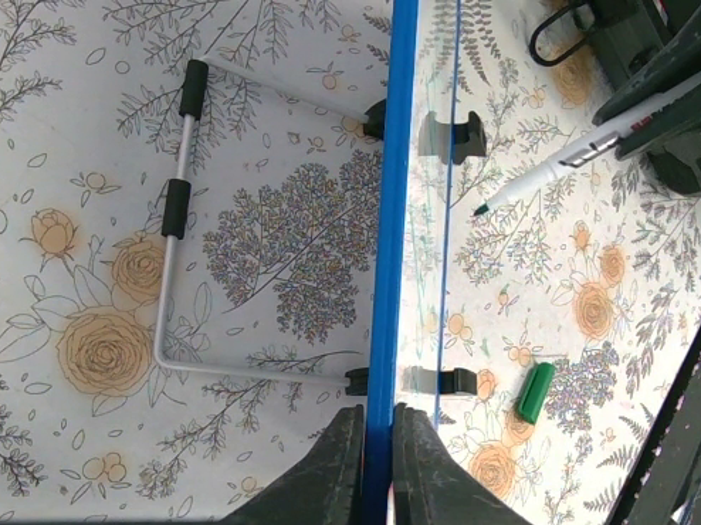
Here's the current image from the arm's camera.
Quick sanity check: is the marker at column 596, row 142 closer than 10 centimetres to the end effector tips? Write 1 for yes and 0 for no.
0
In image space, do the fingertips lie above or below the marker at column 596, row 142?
below
